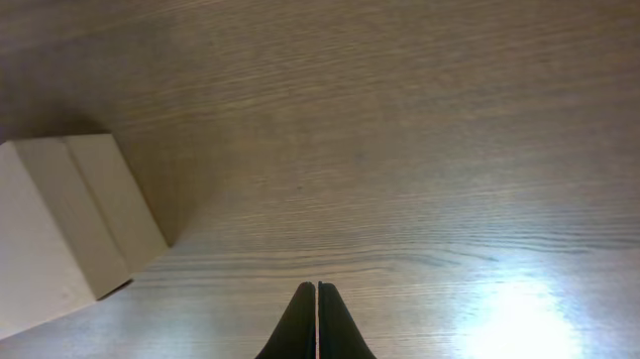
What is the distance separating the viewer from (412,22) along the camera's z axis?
27.9 centimetres

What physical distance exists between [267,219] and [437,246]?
0.166 m

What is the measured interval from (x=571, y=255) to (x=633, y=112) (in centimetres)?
12.9

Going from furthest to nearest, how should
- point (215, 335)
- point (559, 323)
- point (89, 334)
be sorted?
point (89, 334) → point (215, 335) → point (559, 323)

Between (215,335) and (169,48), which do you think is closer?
(169,48)

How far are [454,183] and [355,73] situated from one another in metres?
0.133

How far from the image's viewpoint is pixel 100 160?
0.984 feet

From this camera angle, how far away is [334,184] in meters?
0.311

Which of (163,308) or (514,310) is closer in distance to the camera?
(514,310)

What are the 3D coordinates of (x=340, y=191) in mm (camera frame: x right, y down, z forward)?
(20, 11, 311)

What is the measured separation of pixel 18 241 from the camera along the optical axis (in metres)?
0.248

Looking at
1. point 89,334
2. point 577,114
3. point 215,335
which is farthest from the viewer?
point 89,334

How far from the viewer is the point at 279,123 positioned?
0.309 m

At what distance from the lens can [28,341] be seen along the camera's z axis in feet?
1.295

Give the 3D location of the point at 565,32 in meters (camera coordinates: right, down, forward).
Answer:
(0.200, -0.120, 0.265)

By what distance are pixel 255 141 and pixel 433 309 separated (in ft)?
0.775

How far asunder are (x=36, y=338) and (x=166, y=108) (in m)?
0.332

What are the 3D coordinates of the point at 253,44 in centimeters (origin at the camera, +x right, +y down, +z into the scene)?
(-6.1, -12.4, 30.0)

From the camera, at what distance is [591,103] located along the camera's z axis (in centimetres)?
27.0

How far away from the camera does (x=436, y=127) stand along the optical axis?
290 millimetres

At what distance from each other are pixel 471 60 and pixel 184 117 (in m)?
0.270

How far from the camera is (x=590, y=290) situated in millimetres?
295
